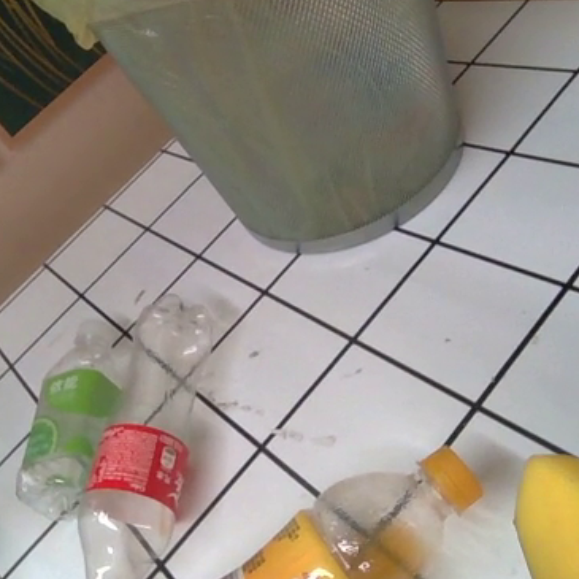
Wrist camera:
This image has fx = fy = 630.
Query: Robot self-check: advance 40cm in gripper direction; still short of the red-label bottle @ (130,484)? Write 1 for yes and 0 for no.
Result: 0
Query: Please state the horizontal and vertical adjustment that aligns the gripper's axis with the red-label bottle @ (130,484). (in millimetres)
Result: 49mm to the left, then 223mm down
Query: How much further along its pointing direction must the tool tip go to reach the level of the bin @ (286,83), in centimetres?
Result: about 34.4cm
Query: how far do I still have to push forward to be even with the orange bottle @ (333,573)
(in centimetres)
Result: about 12.7cm
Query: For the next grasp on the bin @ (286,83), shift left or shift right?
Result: right
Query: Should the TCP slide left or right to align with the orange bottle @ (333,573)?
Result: right
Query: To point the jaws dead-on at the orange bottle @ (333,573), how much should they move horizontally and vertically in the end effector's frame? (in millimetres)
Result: 57mm to the right, then 187mm down
